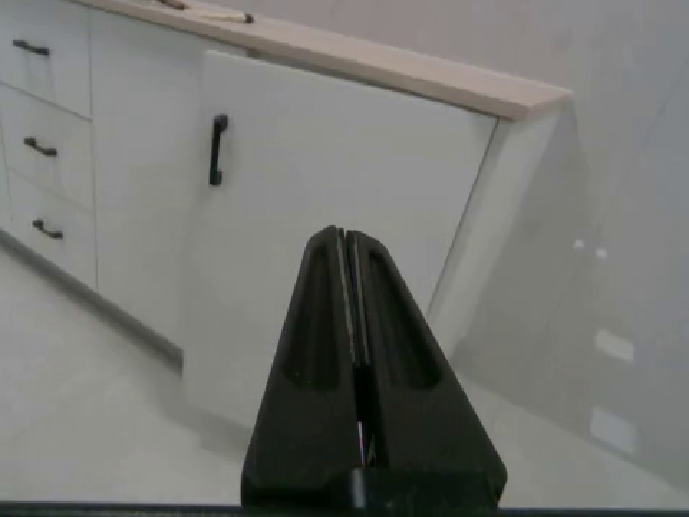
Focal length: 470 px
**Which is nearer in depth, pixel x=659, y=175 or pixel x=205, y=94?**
pixel x=205, y=94

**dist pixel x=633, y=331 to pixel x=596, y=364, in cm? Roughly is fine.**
11 cm

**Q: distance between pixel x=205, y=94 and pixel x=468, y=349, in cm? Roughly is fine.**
91 cm

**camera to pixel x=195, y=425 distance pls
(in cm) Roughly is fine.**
97 cm

